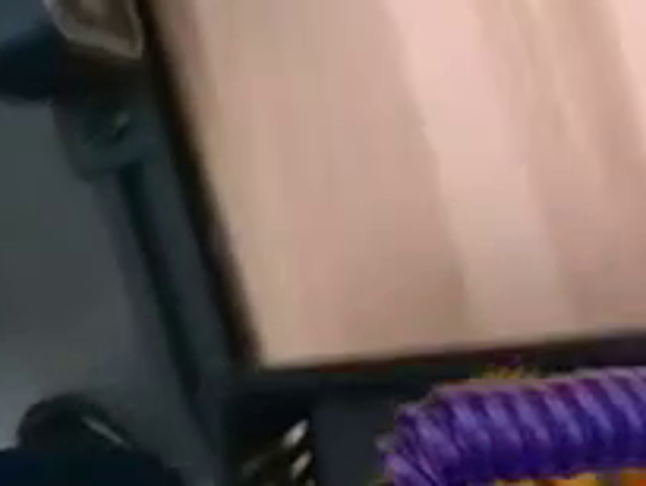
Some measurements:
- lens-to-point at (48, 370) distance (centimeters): 105.2
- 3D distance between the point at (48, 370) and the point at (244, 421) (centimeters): 89.6
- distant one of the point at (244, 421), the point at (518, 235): point at (518, 235)
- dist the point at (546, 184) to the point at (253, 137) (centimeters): 7.1
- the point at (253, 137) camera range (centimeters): 25.3
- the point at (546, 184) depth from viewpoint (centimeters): 24.6
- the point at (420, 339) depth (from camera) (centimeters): 25.2
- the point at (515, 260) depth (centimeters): 24.8
